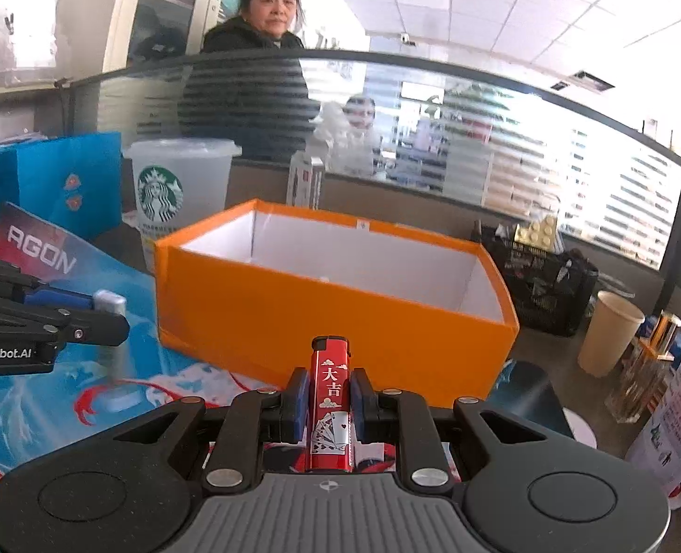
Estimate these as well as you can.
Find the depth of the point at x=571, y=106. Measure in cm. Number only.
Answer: 41.6
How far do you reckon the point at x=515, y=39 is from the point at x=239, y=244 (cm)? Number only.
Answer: 440.0
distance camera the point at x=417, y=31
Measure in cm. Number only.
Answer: 366.0
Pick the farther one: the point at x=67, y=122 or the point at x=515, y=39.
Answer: point at x=515, y=39
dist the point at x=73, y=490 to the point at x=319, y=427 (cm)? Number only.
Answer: 8.4
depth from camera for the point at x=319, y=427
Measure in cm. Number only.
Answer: 11.2
